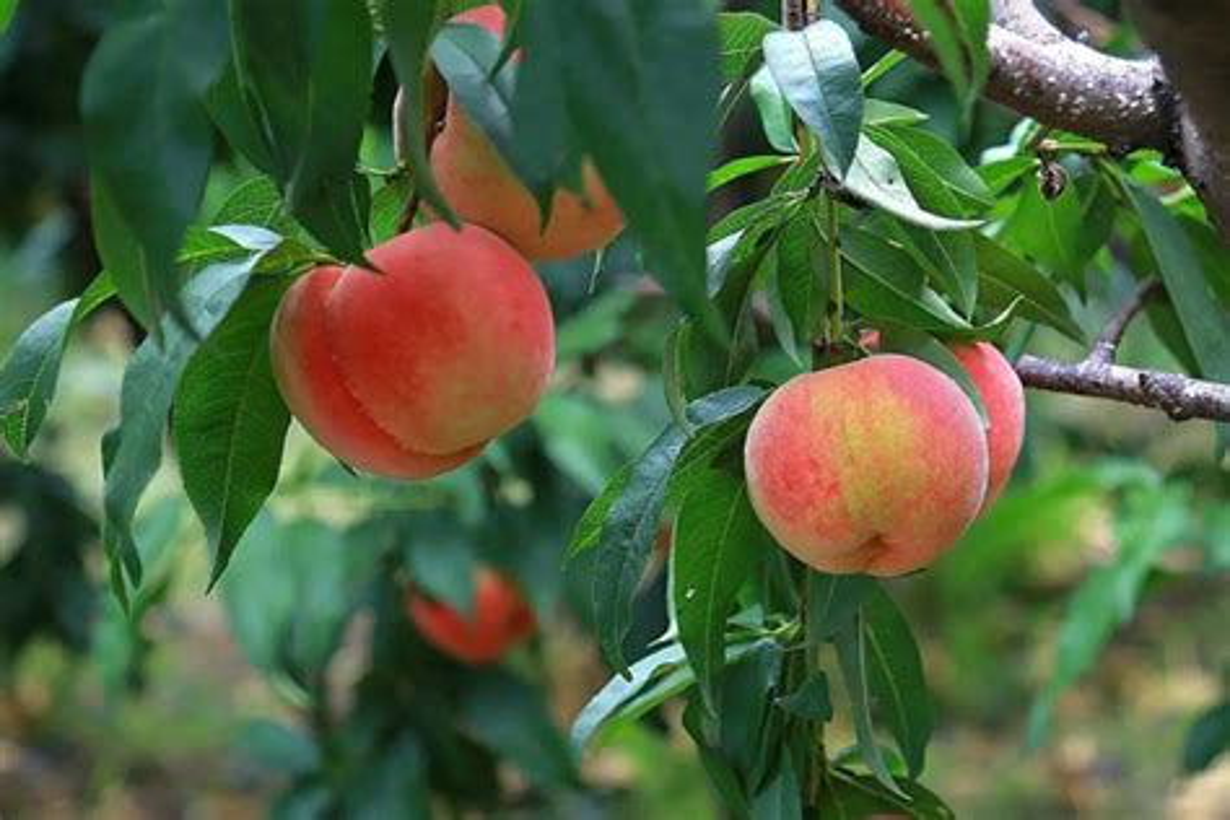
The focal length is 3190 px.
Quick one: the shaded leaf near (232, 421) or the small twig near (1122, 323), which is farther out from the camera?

The small twig is more distant.

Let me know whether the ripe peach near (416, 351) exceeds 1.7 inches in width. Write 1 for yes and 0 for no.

1

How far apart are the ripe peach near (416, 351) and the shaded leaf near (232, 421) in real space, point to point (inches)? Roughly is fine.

3 inches

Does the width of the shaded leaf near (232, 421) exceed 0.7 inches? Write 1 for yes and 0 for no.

1

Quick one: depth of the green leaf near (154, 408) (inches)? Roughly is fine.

Depth: 31 inches.

